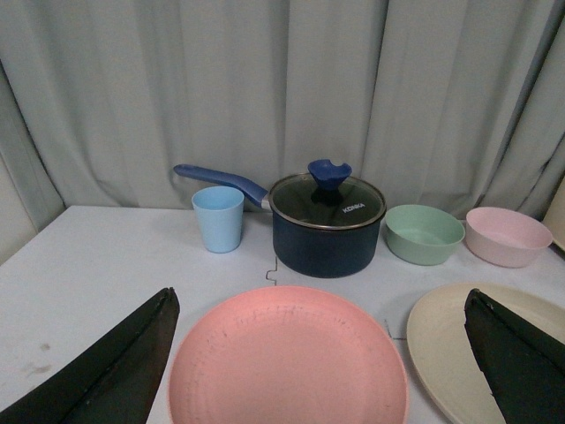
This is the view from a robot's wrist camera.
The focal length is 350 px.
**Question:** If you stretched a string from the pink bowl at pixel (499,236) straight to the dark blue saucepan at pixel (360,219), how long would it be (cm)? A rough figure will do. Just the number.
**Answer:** 30

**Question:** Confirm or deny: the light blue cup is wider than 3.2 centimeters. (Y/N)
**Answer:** Y

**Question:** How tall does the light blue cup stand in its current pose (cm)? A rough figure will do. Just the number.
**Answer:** 9

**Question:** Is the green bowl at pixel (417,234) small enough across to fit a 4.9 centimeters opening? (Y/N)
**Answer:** N

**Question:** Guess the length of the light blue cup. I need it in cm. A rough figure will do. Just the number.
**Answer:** 10

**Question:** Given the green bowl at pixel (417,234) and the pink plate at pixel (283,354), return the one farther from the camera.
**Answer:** green bowl

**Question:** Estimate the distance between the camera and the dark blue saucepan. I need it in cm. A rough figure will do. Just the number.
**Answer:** 47

